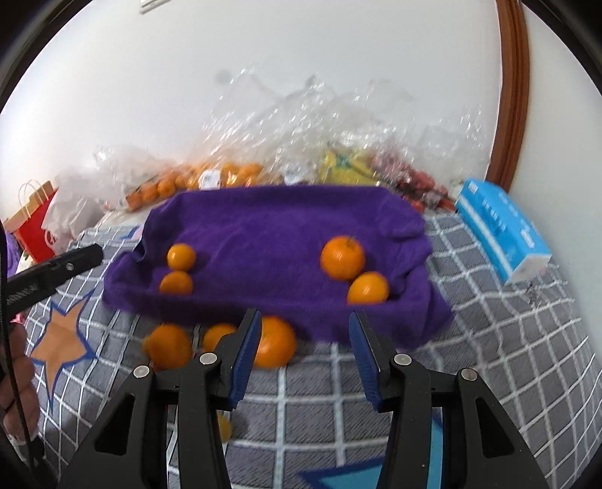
To reach the blue tissue pack, does the round orange fruit at x=341, y=258 need to go left or right, judging by the image?
Answer:
right
If the robot picked up the blue tissue pack, would it need to carry it left or right to reach the grey checked cloth at x=301, y=416?
Answer:
left
Where is the grey checked cloth at x=301, y=416 vertically in the frame compared to the blue tissue pack, up or down?
Answer:
down
Relative to the photo, should the round orange fruit at x=341, y=258 be pushed down or up so it arrives at the grey checked cloth at x=301, y=416?
Answer:
down
Answer farther or closer: relative to the camera, which way must the blue tissue pack move to reach the grey checked cloth at x=301, y=416?
Answer:
closer
